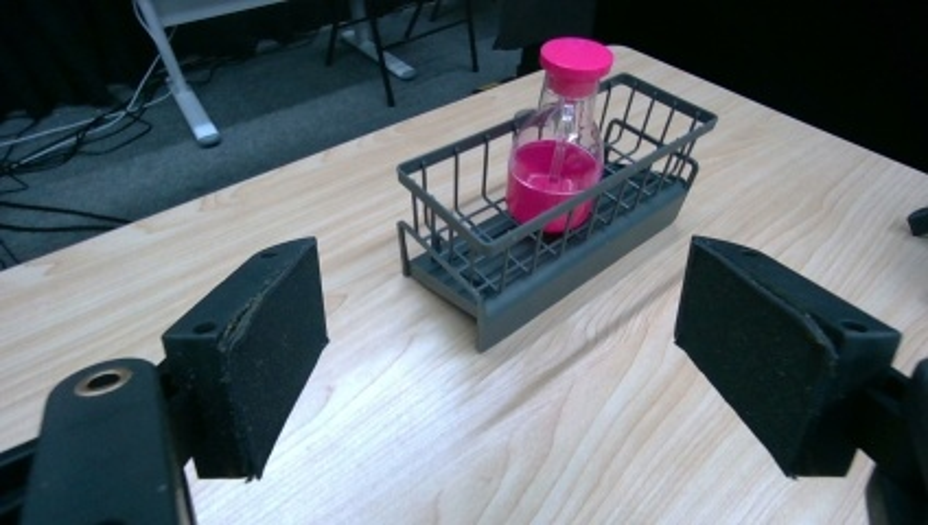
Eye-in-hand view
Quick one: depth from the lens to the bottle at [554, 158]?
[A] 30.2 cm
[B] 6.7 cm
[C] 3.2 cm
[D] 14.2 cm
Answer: [A] 30.2 cm
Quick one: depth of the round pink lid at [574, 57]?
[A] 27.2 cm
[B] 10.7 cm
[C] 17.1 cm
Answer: [A] 27.2 cm
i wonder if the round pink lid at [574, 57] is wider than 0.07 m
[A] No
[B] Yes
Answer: [A] No
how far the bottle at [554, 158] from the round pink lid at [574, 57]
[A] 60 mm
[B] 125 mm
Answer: [A] 60 mm
